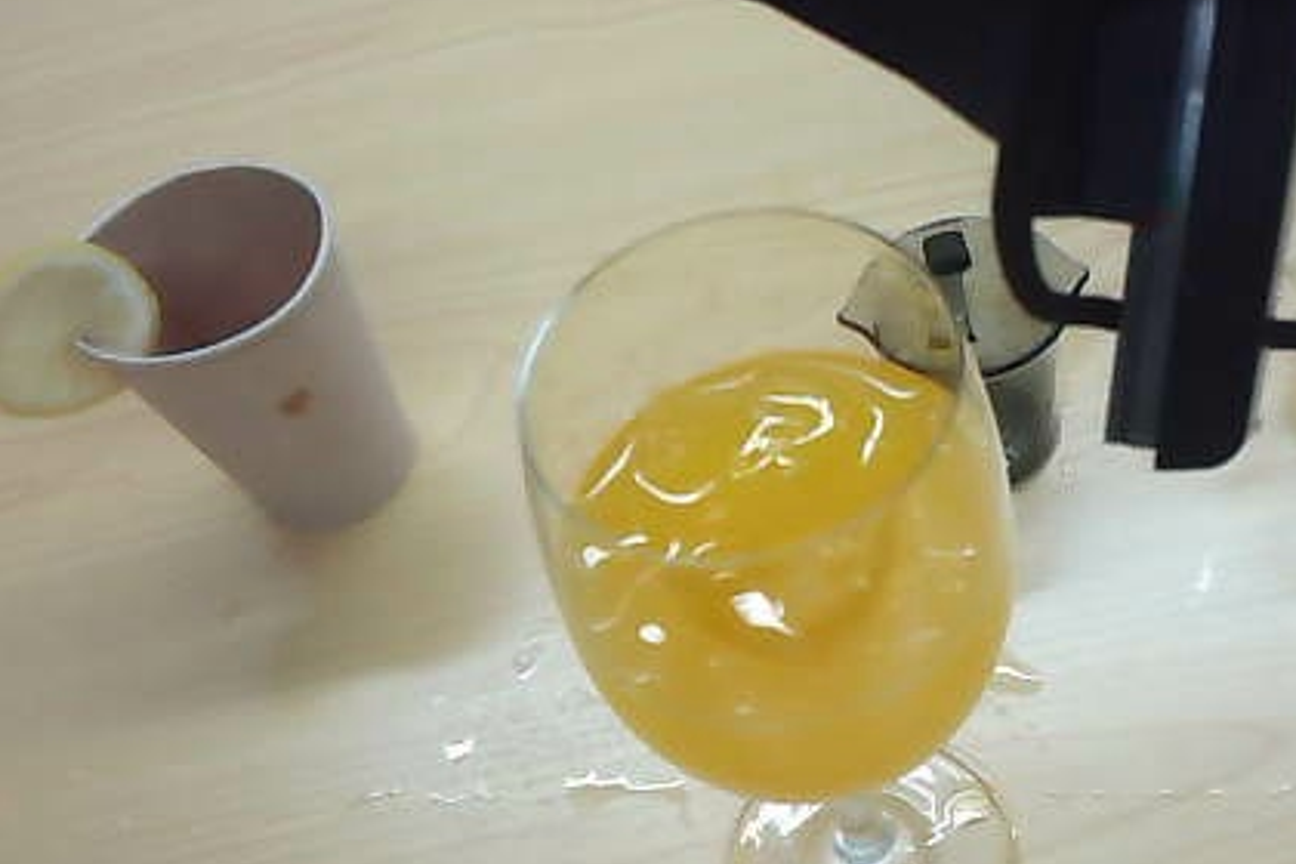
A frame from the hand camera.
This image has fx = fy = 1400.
- the orange juice width: 7.3 centimeters
- the lemon slice located at <60, 297> / the paper cup located at <266, 368> distance: 5.2 centimeters
